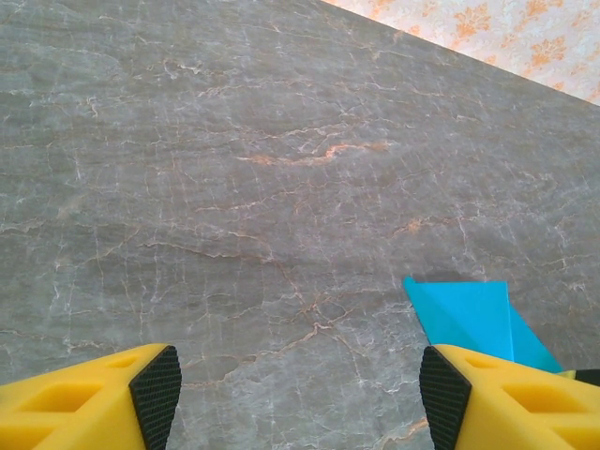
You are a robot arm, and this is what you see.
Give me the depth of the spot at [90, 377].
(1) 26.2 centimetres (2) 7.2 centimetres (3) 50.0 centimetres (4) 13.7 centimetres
2
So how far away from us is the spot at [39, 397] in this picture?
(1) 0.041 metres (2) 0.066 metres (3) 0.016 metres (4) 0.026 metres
2
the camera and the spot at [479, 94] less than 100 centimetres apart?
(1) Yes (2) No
1
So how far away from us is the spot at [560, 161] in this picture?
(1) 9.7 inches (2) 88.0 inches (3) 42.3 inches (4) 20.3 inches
4
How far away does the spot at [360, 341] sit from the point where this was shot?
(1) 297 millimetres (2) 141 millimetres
1
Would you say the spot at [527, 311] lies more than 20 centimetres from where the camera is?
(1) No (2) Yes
2
